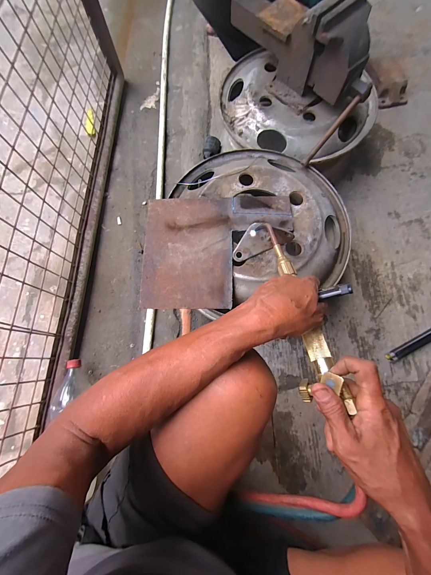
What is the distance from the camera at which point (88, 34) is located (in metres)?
0.764

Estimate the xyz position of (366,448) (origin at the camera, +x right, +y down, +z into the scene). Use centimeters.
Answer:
(14.6, 15.6, 23.4)

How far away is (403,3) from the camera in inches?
43.55

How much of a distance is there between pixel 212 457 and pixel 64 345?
1.761 feet

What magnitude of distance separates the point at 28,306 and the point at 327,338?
86.5 cm

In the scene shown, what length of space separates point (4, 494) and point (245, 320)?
0.235m

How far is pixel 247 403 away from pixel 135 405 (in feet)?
0.378

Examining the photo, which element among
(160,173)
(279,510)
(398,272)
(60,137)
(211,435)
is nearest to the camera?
(211,435)

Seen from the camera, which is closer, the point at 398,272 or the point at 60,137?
the point at 60,137

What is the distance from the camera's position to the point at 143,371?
250 millimetres

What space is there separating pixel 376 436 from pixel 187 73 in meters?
1.276

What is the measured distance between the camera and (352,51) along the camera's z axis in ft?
1.641

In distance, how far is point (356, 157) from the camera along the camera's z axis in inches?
32.98

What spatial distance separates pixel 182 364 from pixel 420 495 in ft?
0.809

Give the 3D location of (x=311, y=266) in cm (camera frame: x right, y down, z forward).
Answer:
(20.1, -4.5, 50.8)

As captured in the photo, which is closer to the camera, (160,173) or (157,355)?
(157,355)

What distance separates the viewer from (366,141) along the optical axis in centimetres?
86.1

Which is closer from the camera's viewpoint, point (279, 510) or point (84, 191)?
point (279, 510)

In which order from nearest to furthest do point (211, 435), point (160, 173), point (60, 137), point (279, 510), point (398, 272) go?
point (211, 435), point (279, 510), point (60, 137), point (398, 272), point (160, 173)

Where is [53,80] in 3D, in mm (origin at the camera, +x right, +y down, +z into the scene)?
(-403, -513, 600)

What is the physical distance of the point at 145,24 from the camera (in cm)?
109.6

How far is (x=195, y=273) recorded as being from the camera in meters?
0.496

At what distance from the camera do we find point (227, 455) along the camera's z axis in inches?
10.46
